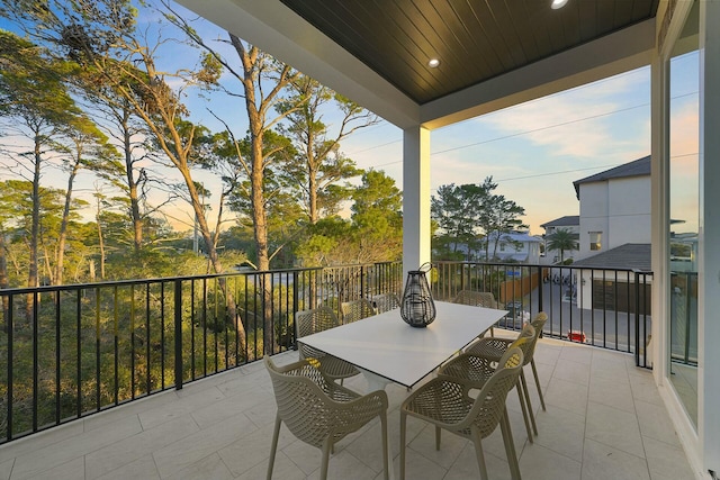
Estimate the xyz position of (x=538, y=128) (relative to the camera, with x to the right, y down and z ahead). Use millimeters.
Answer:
(5856, -3658, 9172)

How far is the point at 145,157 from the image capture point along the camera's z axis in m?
7.34

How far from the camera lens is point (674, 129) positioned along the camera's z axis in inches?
77.7

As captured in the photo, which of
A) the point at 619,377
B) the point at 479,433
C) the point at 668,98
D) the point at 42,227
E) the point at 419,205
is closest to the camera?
the point at 479,433

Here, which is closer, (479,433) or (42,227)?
(479,433)

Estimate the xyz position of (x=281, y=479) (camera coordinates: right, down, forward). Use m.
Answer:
(-0.40, 1.21, 1.42)

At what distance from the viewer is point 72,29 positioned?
229 inches

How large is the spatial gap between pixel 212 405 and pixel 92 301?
758 cm

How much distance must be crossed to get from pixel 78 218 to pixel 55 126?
2114 millimetres

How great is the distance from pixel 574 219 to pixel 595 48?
32.6 ft

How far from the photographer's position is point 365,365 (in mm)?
1307

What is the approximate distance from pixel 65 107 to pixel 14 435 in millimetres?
7530

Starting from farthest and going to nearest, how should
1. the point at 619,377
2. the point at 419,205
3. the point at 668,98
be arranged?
the point at 419,205
the point at 619,377
the point at 668,98

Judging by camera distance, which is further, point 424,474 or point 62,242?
point 62,242

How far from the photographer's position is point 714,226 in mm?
1299

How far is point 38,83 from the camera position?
19.0ft

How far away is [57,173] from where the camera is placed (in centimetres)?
641

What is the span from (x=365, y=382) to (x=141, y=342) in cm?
800

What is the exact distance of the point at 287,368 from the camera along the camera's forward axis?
1.50m

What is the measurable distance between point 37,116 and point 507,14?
883 centimetres

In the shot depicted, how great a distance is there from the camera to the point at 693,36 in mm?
1614

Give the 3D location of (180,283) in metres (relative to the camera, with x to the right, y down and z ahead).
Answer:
(-1.53, 0.37, 2.38)

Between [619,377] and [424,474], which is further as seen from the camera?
[619,377]
